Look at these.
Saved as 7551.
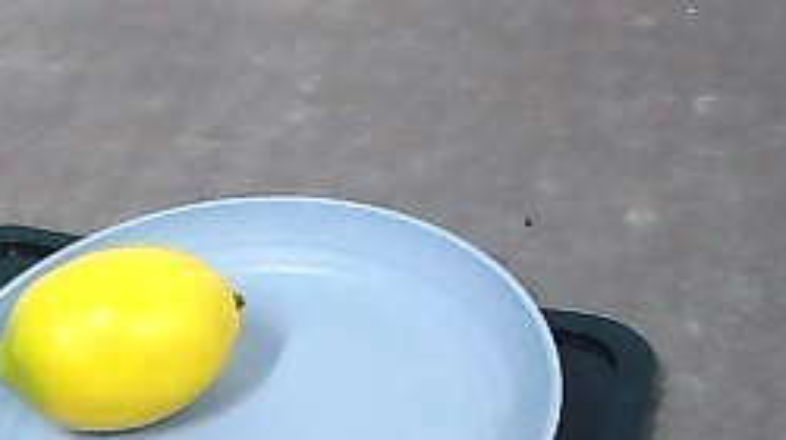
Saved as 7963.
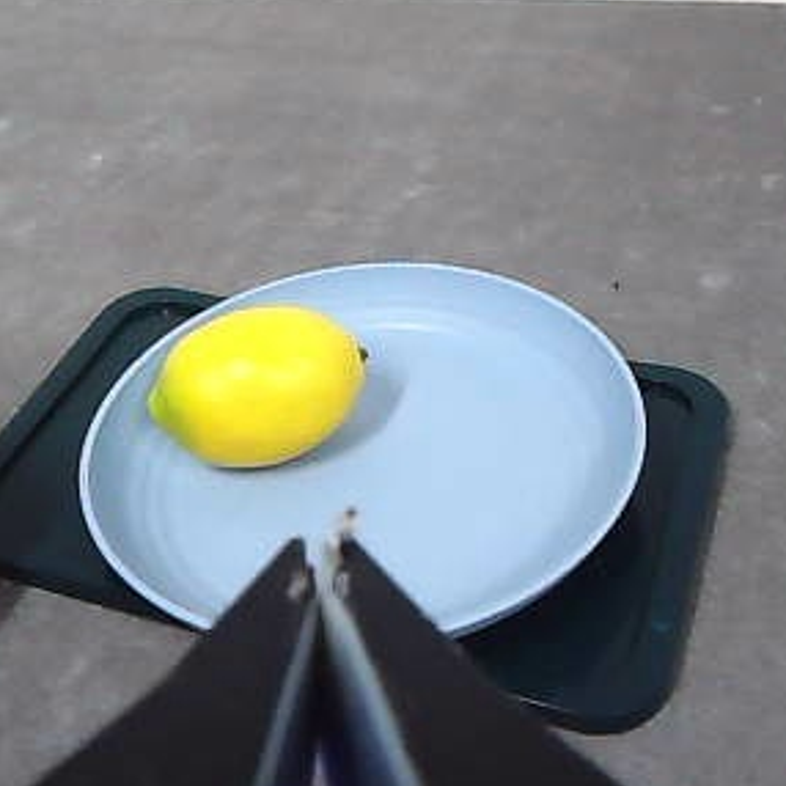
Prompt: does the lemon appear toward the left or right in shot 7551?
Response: Left

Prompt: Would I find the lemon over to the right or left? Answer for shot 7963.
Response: Left

